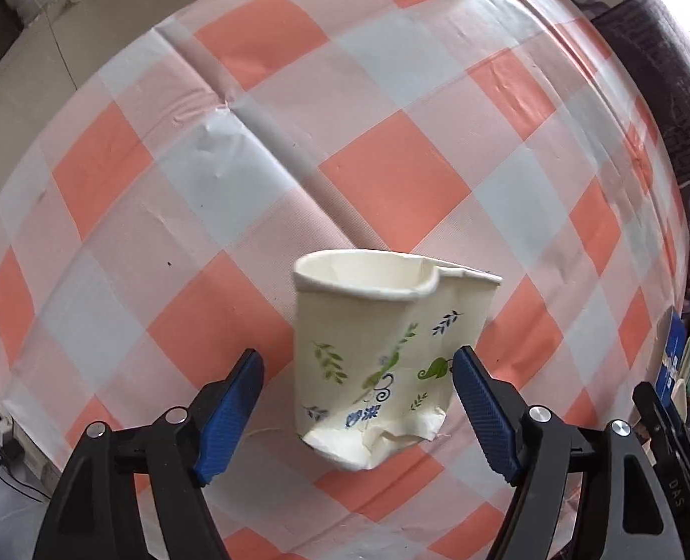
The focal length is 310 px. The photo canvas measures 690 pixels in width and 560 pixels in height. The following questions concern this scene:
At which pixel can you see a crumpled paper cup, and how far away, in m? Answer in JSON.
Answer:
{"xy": [380, 359], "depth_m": 0.097}

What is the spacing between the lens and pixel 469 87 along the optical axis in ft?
0.47

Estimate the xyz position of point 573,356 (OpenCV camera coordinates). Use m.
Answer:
(0.156, 0.054, 0.164)

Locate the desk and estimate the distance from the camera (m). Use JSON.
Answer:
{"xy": [215, 94], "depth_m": 0.122}

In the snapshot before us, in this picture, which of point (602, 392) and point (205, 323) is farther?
point (602, 392)

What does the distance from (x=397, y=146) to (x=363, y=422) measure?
0.407 feet

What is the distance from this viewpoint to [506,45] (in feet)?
0.48

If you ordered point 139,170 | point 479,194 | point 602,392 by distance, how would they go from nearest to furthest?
1. point 139,170
2. point 479,194
3. point 602,392

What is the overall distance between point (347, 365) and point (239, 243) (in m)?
0.07

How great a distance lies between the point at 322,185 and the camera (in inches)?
5.23

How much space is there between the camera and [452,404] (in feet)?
0.49

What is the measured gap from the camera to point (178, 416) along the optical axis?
69mm

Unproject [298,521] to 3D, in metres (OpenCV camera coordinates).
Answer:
(-0.028, 0.139, 0.136)

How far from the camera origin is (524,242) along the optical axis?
15.2 centimetres

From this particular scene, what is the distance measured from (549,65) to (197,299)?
276 millimetres

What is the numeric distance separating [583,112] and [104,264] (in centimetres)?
32.5

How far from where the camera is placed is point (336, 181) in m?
0.13

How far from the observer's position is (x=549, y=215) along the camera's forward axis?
0.15 m

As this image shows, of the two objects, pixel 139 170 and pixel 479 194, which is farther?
pixel 479 194
